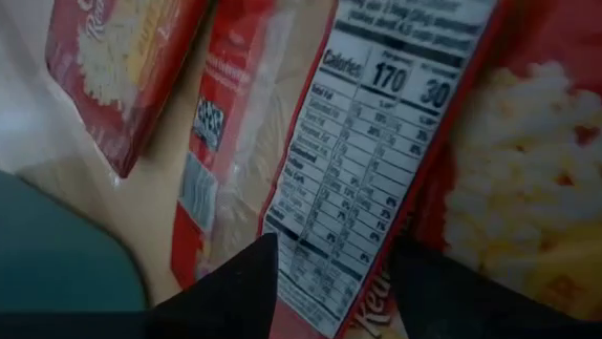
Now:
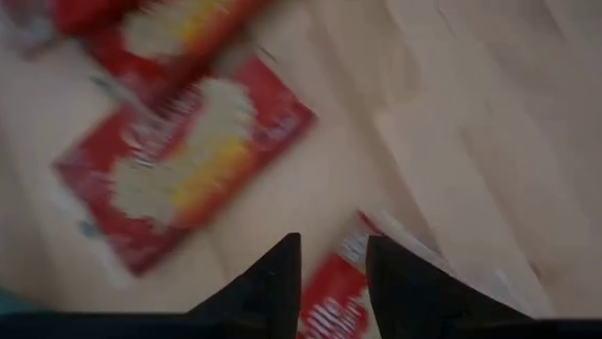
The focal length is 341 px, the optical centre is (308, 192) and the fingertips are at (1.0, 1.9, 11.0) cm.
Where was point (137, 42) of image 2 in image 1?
out of view
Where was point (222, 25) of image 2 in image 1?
out of view
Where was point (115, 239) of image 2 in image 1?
[96, 135]
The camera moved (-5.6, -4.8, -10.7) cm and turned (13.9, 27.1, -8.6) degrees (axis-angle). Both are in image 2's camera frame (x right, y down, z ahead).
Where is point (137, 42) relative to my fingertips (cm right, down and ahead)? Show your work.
Same point in image 1: out of view, so can't triangulate
Depth ≈ 22.7 cm
Right of the camera ≈ -11.5 cm
Down from the camera ≈ -10.1 cm
From the fingertips = (right, down, depth) - fingertips = (-11.5, -10.1, 22.7) - (1.0, 1.9, 11.0) = (-12.5, -12.0, 11.7) cm
Between the fingers? no
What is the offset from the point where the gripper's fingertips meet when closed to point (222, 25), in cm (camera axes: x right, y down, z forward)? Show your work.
Same point in image 1: out of view, so can't triangulate
Depth ≈ 22.5 cm
Right of the camera = (x - centre x) × depth / focal length = (222 - 308) × 22.5 / 341 = -5.7 cm
Down from the camera = (y - centre y) × depth / focal length = (25 - 192) × 22.5 / 341 = -11.0 cm
From the fingertips = (right, down, depth) - fingertips = (-5.7, -11.0, 22.5) - (1.0, 1.9, 11.0) = (-6.7, -12.9, 11.5) cm
Between the fingers? no
